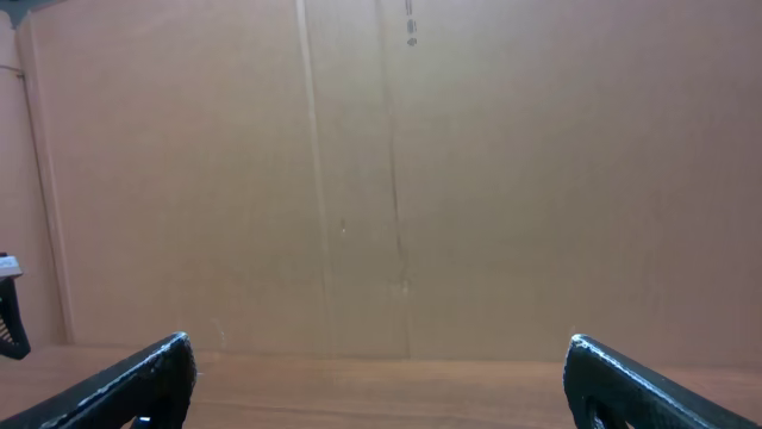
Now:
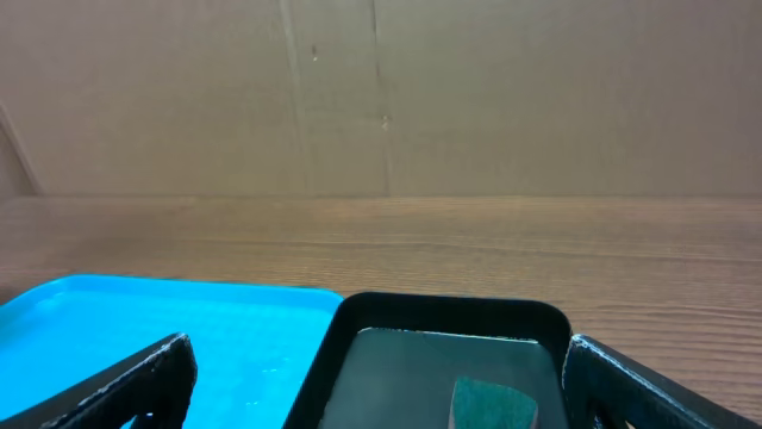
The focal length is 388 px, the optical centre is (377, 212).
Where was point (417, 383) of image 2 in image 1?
out of view
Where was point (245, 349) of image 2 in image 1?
out of view
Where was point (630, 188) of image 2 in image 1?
[650, 356]
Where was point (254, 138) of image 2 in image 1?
[282, 298]
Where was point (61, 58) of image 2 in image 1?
[125, 225]
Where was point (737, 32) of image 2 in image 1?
[713, 218]
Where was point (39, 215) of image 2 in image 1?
[68, 367]
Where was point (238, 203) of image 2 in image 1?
[261, 361]
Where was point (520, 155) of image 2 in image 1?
[536, 321]
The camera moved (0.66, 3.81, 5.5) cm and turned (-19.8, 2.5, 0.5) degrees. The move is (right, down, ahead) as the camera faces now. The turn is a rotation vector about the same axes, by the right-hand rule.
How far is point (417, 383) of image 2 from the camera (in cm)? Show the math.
Match in image 1: out of view, so can't triangulate
Estimated depth ≈ 30.5 cm
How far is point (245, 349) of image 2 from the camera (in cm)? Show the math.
Match in image 1: out of view, so can't triangulate
Estimated depth ≈ 35.7 cm
